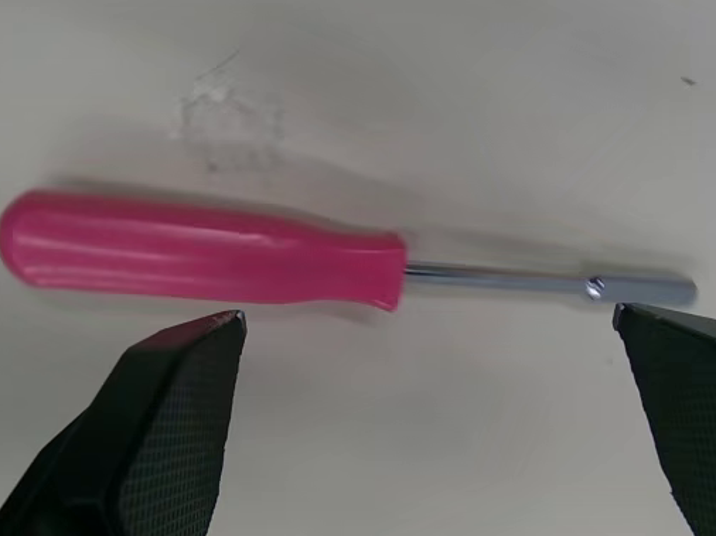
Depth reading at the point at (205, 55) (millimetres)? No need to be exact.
133 mm.
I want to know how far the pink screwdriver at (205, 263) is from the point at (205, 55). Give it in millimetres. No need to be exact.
50 mm.
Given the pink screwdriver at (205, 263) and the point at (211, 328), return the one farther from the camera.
The pink screwdriver at (205, 263).
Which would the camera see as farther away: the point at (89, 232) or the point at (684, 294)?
The point at (684, 294).
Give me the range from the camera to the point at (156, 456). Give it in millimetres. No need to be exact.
63 mm.
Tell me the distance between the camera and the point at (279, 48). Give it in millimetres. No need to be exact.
135 mm.
